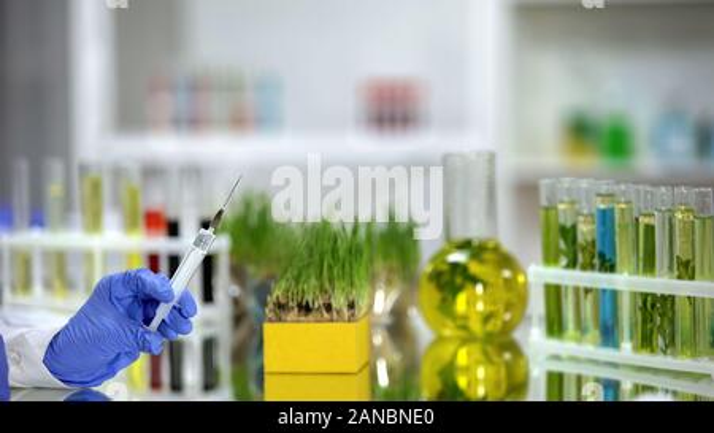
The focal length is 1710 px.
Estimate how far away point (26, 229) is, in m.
1.711
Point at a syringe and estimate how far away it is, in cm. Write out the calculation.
Pixel: (191, 262)
Endpoints: (151, 330), (241, 176)
Size in the image = sqrt((241 - 151)^2 + (330 - 176)^2) = 178 px
Physical size: about 13.7 cm
Depth = focal length * physical size / size in the image = 1710 * 13.7 / 178 = 131.6 cm
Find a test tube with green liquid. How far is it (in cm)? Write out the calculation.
Pixel: (684, 272)
Endpoints: (684, 187), (684, 356)
Size in the image = 356 - 187 = 169 px
Physical size: about 13.0 cm
Depth = focal length * physical size / size in the image = 1710 * 13.0 / 169 = 131.5 cm
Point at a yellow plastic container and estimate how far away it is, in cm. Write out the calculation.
Pixel: (316, 346)
Endpoints: (264, 348), (368, 344)
Size in the image = sqrt((368 - 264)^2 + (348 - 344)^2) = 104 px
Physical size: about 8.1 cm
Depth = focal length * physical size / size in the image = 1710 * 8.1 / 104 = 133.2 cm
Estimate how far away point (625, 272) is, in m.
1.366
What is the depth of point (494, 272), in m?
1.503
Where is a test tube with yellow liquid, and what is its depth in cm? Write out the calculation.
Pixel: (56, 224)
Endpoints: (54, 159), (59, 298)
Size in the image = sqrt((59 - 54)^2 + (298 - 159)^2) = 139 px
Physical size: about 13.9 cm
Depth = focal length * physical size / size in the image = 1710 * 13.9 / 139 = 171.0 cm
